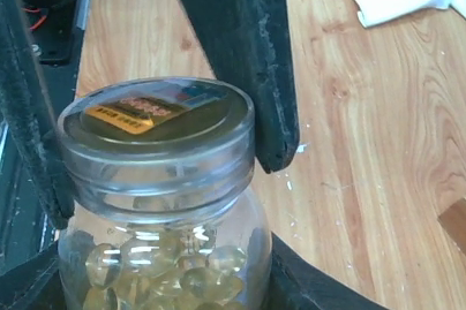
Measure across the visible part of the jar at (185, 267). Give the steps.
Real size ≈ 4.7 cm
Edge pixels: (60, 268), (269, 267)
Size in the image = √((269 − 60)² + (268 − 267)²) = 209 px
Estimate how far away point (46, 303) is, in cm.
9.7
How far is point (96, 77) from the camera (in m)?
0.475
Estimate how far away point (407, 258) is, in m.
0.382
